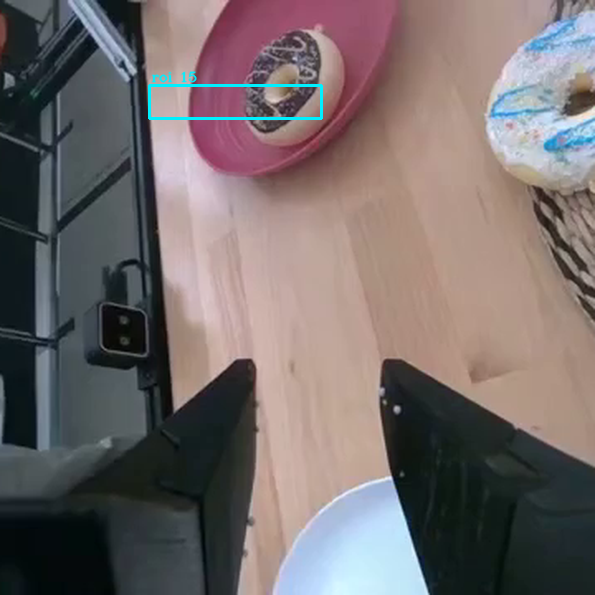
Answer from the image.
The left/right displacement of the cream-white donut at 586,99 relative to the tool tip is 13cm to the right.
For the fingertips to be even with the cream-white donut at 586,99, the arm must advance 17cm.
